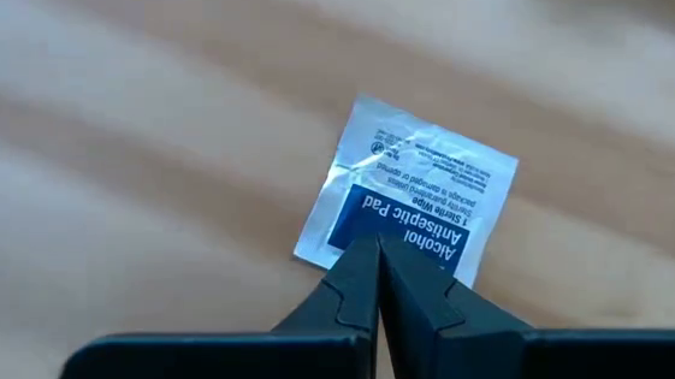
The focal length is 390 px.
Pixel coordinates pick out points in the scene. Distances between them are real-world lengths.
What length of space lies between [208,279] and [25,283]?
47mm

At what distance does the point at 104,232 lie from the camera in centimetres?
10.7

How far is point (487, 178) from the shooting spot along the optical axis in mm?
117

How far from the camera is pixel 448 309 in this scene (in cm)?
6.4

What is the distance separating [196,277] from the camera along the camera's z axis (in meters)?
0.108

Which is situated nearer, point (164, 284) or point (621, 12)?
point (164, 284)

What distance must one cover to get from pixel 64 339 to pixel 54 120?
0.059 meters

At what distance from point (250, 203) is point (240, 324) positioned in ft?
0.108

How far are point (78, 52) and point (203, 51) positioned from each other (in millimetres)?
35

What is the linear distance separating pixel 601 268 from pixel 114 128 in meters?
0.150

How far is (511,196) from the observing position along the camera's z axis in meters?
0.118

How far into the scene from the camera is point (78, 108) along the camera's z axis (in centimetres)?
11.0

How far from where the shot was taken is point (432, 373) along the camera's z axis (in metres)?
0.061

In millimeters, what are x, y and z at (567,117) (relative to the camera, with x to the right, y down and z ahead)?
(73, -23, 122)

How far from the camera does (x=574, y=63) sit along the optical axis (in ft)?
0.409

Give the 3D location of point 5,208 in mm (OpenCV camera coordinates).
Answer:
(-89, 5, 106)

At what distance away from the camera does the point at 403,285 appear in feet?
0.245

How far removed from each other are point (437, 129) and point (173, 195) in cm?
7.9

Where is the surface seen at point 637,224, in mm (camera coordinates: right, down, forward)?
(94, 11, 120)
